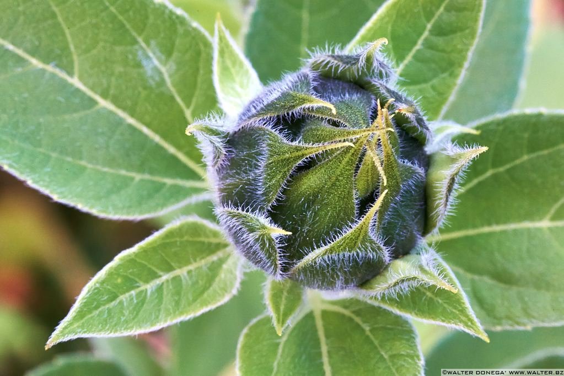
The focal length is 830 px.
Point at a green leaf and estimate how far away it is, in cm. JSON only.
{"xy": [156, 283], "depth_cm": 15.7}
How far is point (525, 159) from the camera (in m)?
0.178
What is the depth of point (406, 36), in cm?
16.7
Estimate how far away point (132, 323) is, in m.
0.151
